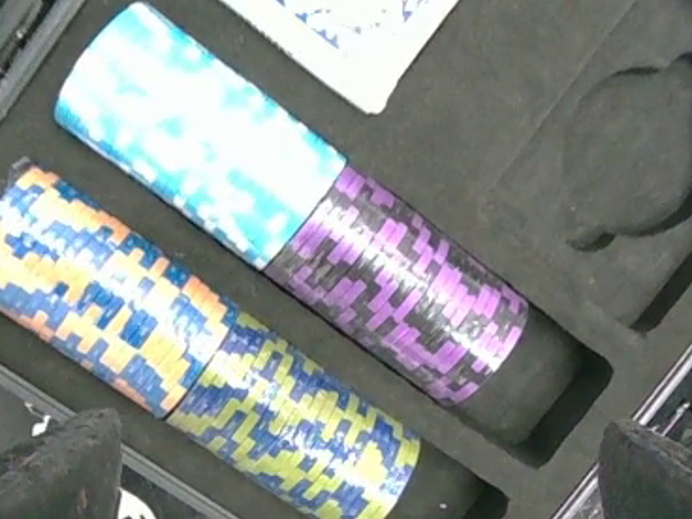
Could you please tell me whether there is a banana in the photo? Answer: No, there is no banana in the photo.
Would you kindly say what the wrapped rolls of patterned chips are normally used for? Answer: They are normally used for placing bets in games such as poker.
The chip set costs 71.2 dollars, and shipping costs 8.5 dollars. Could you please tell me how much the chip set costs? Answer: 71.2 dollars
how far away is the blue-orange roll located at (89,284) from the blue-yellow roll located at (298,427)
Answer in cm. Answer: 6.7
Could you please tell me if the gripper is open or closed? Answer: It is open.
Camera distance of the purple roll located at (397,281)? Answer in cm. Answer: 21.8
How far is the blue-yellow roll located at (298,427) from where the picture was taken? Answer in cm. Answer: 22.1
